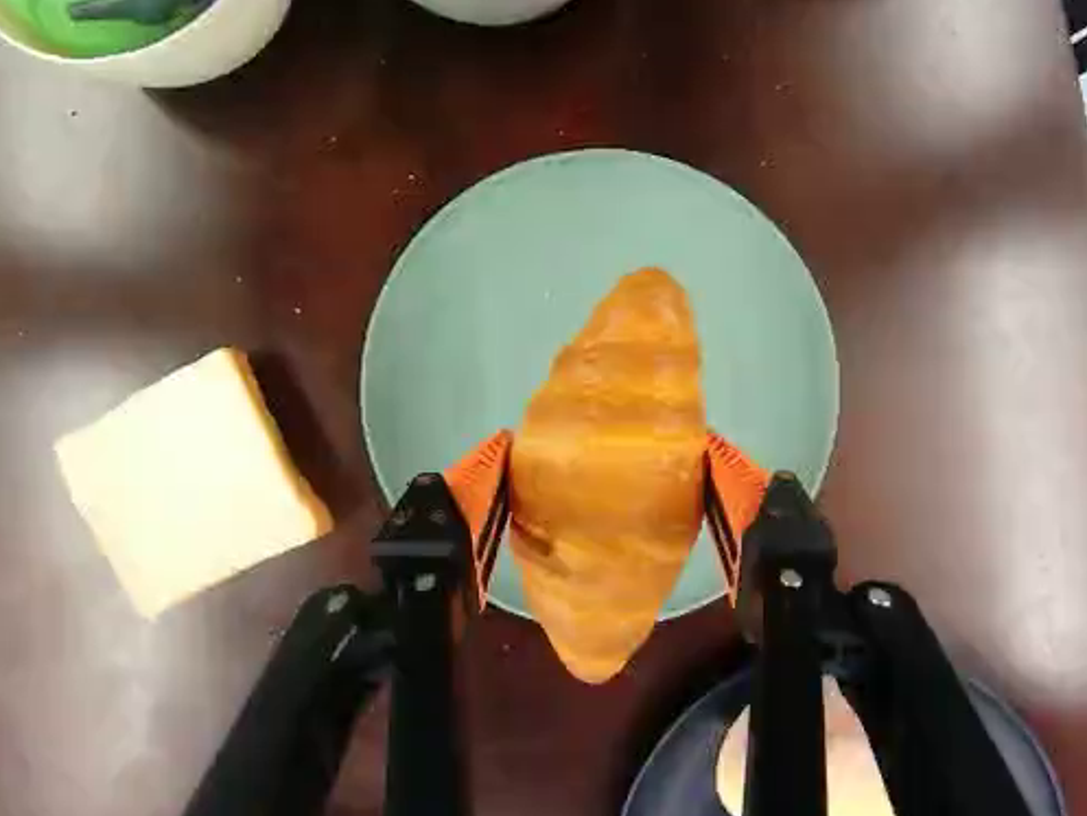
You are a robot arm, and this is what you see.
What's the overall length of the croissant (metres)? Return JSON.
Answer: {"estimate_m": 0.127}
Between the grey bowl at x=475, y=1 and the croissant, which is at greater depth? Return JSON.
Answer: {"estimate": "grey bowl"}
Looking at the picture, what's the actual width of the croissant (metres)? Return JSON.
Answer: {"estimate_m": 0.059}
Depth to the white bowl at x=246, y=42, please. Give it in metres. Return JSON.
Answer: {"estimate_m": 0.267}
